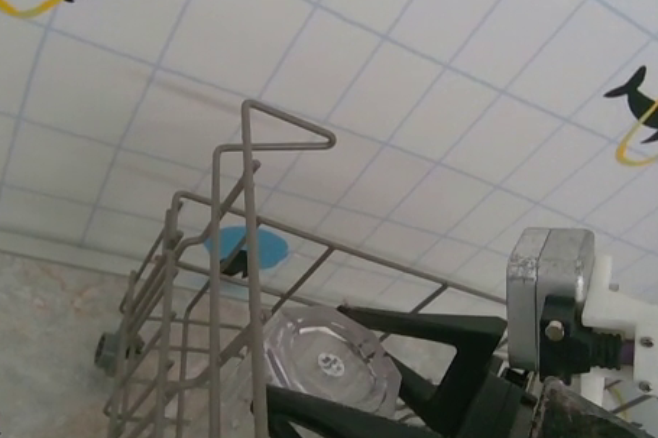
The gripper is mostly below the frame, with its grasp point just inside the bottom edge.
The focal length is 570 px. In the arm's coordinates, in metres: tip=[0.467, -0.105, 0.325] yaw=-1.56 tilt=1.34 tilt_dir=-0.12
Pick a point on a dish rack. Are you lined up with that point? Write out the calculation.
Dish rack: pixel (135, 353)
Going straight down, the gripper lands: below the picture
Gap right in the picture ≈ 0.041 m
Gap up in the picture ≈ 0.202 m
Picture right, in the arm's axes = (cos(yaw), sin(yaw)) = (cos(-1.56), sin(-1.56)) = (0.011, -1.000)
Picture up, in the arm's axes = (-sin(yaw), cos(yaw)) = (1.000, 0.011)
Move = gap right · picture right + gap up · picture up = 0.041 · (0.011, -1.000) + 0.202 · (1.000, 0.011) = (0.202, -0.039) m
New position = tip + move = (0.467, -0.105) + (0.202, -0.039) = (0.669, -0.144) m
Length of the move = √(0.202² + (-0.039)²) = 0.206 m
Lined up (within 0.02 m)? 0.206 ≥ 0.02, so no
